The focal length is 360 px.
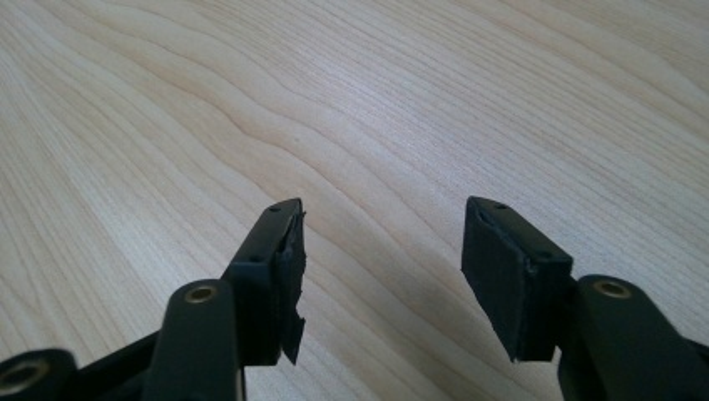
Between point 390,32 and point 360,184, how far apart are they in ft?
0.244

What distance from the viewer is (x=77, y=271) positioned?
14.4 centimetres

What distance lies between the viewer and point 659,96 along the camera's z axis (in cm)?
13.6

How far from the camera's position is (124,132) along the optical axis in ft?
0.539

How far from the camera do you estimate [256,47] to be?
0.170m

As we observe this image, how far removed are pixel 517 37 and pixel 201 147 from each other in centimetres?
14.3

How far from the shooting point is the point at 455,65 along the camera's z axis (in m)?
0.152

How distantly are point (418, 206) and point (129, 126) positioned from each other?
0.135m

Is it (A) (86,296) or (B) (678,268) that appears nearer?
(B) (678,268)

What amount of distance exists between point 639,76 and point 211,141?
175mm

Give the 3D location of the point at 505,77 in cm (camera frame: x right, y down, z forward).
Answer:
(6.2, -5.1, 14.8)

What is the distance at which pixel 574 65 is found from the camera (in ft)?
0.477

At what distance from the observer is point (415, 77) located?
15.3 cm

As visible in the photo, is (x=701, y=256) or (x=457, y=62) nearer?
(x=701, y=256)

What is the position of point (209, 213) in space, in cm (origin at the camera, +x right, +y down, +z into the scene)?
(-5.7, 0.5, 14.5)

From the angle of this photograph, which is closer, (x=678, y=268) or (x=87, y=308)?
(x=678, y=268)

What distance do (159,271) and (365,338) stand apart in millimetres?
83

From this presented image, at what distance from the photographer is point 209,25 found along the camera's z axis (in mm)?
179

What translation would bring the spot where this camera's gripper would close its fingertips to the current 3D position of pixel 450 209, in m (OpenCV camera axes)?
(0.027, -0.005, 0.020)

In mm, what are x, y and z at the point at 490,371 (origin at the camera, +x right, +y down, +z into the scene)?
(43, 54, 114)

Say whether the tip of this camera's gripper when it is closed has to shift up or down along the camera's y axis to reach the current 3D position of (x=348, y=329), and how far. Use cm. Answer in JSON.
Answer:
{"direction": "down", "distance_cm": 3.6}

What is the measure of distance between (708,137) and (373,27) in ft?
0.444

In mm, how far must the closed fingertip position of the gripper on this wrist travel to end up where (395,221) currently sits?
22

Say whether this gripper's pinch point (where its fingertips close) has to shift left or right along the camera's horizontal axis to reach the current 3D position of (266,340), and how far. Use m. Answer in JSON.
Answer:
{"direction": "left", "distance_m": 0.026}

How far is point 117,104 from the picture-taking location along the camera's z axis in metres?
0.170
